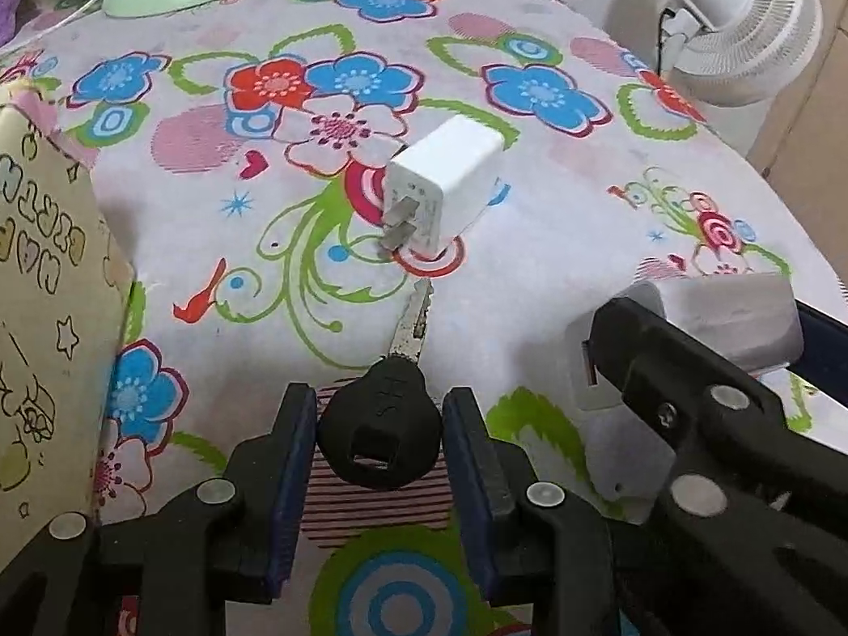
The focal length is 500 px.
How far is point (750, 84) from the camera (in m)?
0.493
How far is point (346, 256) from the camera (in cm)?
20.0
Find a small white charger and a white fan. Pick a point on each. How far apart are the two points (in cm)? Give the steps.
Small white charger: at (438, 184), depth ≈ 17.1 cm
White fan: at (744, 27), depth ≈ 48.1 cm
Gap across the image ≈ 57.3 cm
Depth gap = 48.1 - 17.1 = 31.0 cm
Straight-line distance = √(gap across the image² + depth gap²) = √(57.3² + 31.0²) = 65.1 cm
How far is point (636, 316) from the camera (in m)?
0.094
